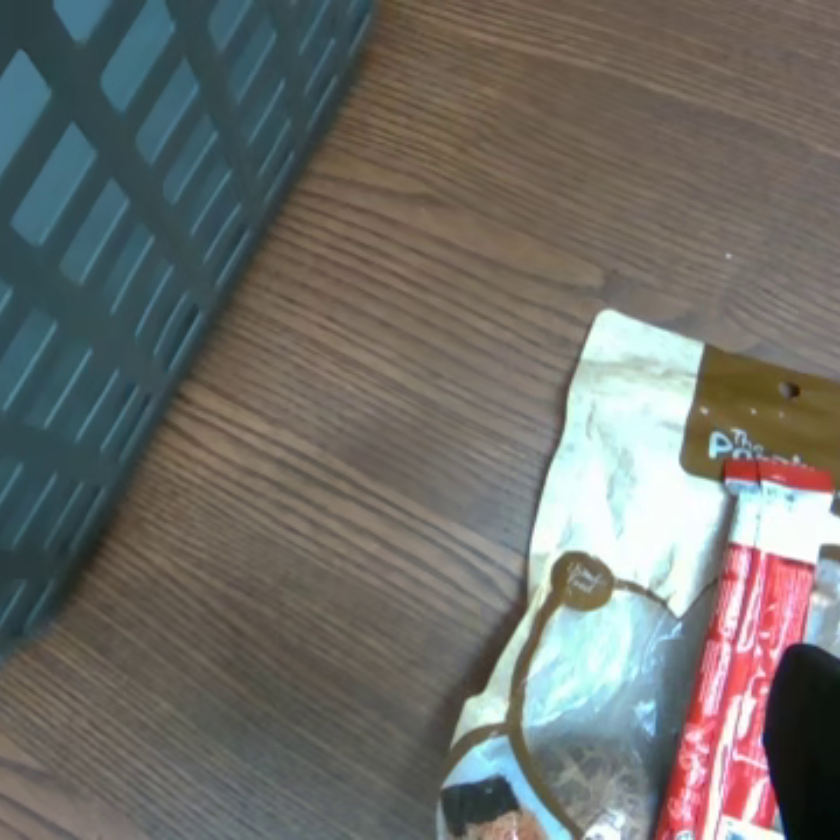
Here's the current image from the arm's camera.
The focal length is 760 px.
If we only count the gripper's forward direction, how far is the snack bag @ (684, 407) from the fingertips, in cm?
roughly 19.4 centimeters
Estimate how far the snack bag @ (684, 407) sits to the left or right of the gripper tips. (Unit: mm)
right: 128 millimeters
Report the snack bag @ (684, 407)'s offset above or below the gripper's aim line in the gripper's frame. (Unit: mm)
down: 51 millimeters
